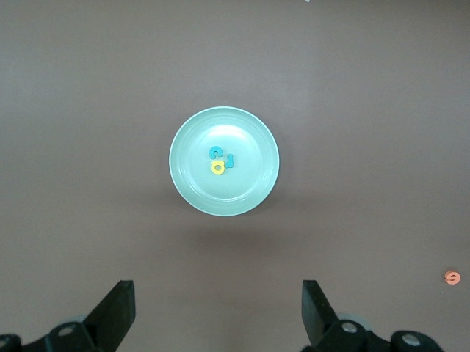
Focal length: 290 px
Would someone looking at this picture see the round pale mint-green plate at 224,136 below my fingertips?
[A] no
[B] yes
A
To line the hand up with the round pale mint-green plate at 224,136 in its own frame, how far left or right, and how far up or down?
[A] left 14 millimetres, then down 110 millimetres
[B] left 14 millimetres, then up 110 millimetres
B
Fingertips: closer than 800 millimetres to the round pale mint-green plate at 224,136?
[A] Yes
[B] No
A
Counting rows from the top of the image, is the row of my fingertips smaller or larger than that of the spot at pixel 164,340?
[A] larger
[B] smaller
B
